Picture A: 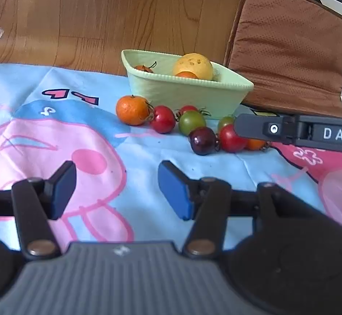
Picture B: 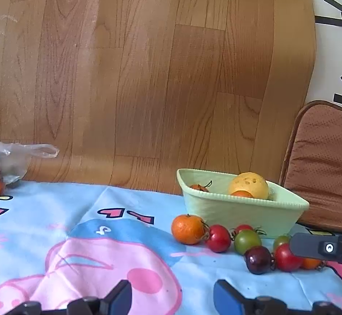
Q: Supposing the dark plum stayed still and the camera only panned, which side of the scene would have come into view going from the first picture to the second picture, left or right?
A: left
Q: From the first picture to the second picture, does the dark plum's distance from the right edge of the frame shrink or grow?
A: shrink
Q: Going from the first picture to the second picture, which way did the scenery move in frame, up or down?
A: down
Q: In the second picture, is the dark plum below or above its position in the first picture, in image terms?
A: below
